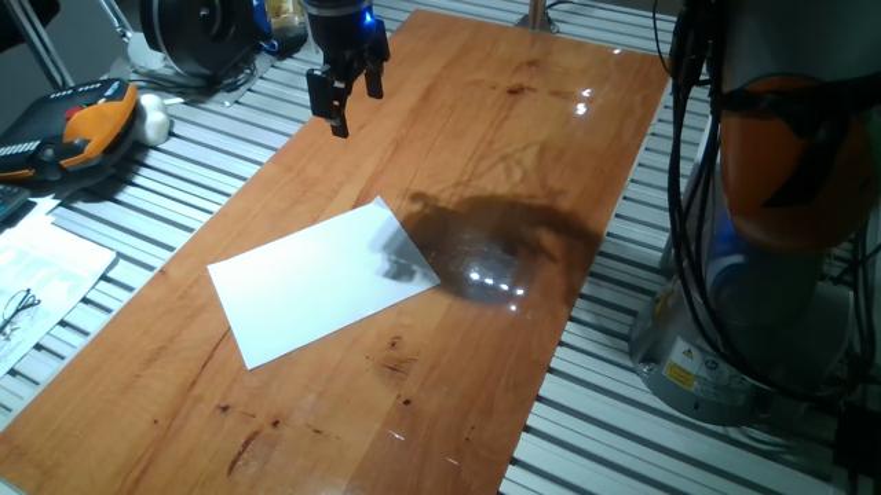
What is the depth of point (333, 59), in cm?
73.8
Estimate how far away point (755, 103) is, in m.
0.49
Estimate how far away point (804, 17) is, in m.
0.45
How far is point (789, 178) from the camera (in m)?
0.48
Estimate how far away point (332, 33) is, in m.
0.71
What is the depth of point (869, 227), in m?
0.50
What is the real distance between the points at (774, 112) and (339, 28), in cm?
45.4
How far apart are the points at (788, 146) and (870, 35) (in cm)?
8.9
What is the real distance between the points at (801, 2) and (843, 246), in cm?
19.3
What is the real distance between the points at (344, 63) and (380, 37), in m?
0.08
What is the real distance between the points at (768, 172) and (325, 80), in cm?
47.1
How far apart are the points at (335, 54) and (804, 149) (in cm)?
49.5
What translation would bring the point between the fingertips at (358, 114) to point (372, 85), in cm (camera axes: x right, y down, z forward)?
1.7, -4.2, 1.3
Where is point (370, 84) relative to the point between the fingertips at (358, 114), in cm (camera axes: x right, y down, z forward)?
1.5, -4.3, 1.2
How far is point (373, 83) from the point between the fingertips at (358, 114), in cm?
4.9
